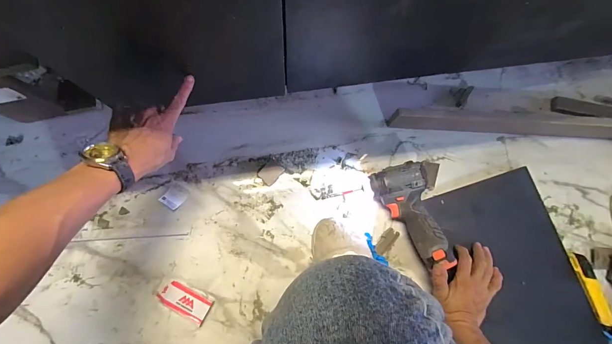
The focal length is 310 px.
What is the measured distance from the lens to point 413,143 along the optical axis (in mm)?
656

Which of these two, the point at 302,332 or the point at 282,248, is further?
the point at 282,248

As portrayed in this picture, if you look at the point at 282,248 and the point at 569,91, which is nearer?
the point at 282,248

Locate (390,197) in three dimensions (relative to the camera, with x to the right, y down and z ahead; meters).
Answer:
(0.162, 0.048, 0.593)

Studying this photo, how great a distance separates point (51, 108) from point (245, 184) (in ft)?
1.362

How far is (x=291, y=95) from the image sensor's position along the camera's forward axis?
0.669m

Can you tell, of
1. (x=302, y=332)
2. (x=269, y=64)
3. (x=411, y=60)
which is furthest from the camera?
(x=411, y=60)

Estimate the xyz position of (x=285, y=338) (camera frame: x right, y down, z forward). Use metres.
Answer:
(-0.011, 0.088, 0.160)

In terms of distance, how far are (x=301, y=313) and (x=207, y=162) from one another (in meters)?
0.515

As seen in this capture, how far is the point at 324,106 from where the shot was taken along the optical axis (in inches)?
26.33

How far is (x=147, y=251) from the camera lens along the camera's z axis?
594 mm

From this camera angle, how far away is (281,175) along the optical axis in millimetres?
636

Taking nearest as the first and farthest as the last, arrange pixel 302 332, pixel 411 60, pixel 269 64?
pixel 302 332 → pixel 269 64 → pixel 411 60

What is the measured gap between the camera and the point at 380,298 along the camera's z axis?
0.169m

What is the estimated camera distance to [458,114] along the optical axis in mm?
675

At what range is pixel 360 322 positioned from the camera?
15.7 cm

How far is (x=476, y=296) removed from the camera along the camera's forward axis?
551mm

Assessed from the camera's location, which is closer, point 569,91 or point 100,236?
point 100,236

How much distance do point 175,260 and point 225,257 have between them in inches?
3.80

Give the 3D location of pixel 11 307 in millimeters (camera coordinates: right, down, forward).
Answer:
(-257, 118, 259)

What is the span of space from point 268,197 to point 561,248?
59.6 cm

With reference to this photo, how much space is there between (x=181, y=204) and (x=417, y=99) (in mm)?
554

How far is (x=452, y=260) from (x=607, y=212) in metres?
0.367
